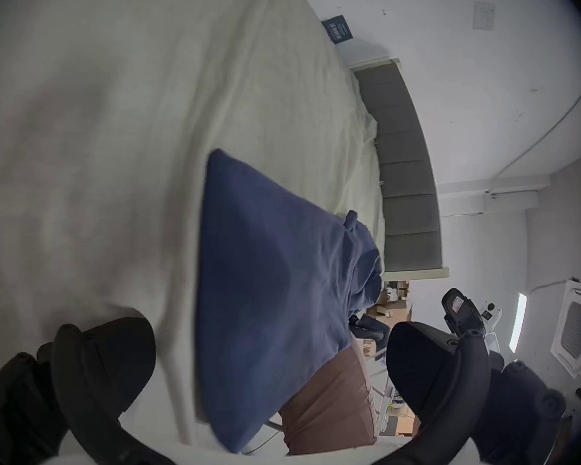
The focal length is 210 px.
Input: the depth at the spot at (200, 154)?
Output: Around 131mm
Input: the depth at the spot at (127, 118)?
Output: Around 80mm
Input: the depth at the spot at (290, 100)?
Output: Around 256mm
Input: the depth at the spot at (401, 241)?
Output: Around 812mm
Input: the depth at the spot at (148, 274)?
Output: Around 97mm
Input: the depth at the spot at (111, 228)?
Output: Around 79mm
